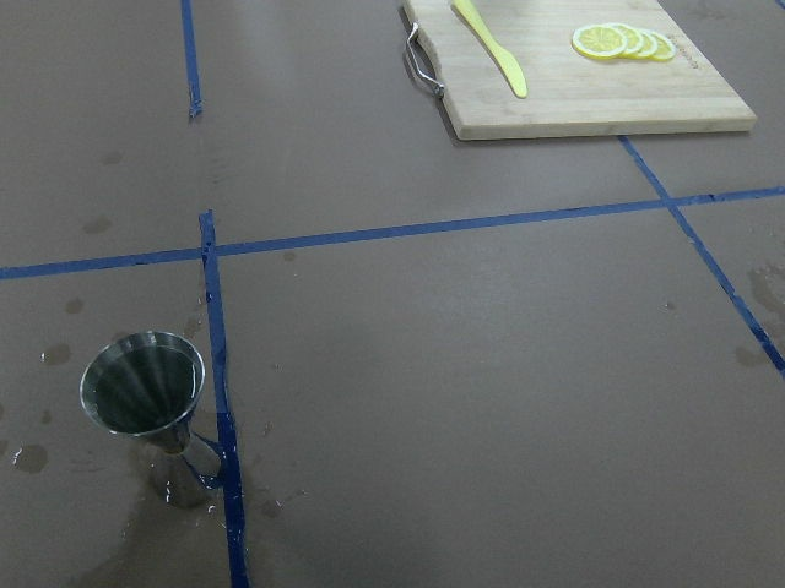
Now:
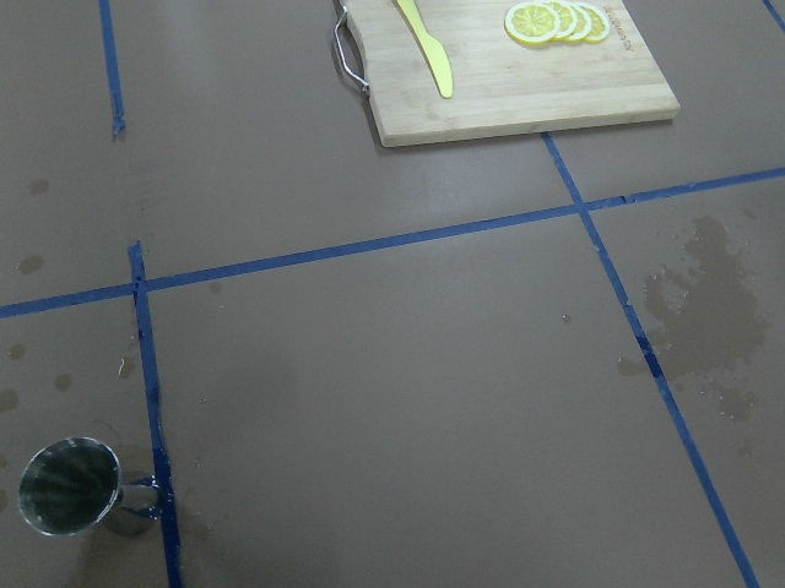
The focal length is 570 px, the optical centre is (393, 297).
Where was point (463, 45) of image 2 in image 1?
[533, 57]
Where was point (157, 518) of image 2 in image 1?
[219, 490]
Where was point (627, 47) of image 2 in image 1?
[694, 66]
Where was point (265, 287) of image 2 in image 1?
[342, 258]
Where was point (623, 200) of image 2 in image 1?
[712, 198]
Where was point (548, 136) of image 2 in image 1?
[625, 139]
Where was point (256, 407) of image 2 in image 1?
[334, 376]
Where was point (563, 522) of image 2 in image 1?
[699, 522]
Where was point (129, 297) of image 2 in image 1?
[198, 260]
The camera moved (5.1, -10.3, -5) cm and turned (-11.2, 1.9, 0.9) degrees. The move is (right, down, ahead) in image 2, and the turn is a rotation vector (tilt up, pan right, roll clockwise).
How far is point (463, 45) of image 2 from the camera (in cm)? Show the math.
Same point in image 1: (533, 57)
Lens distortion: small
Without the rotation = (533, 57) rotated by (11.2, -1.9, -0.9) degrees = (522, -88)
Disparity in y = -88 - 45 = -133 px
Pixels from centre = -88 - 297 = -385 px
Depth = (focal length * move down - pixels from centre * move ahead) / disparity = (570 * (-10.3) - (-385) * (-5)) / (-133) = (-5871 - 1925) / (-133) = -7796 / (-133) = 58.6 cm
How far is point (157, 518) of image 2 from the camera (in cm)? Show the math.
Same point in image 1: (219, 490)
Lens distortion: small
Without the rotation = (219, 490) rotated by (11.2, -1.9, -0.9) degrees = (209, 376)
Disparity in y = 376 - 518 = -142 px
Pixels from centre = 376 - 297 = 79 px
Depth = (focal length * move down - pixels from centre * move ahead) / disparity = (570 * (-10.3) - 79 * (-5)) / (-142) = (-5871 - (-395)) / (-142) = -5476 / (-142) = 38.6 cm
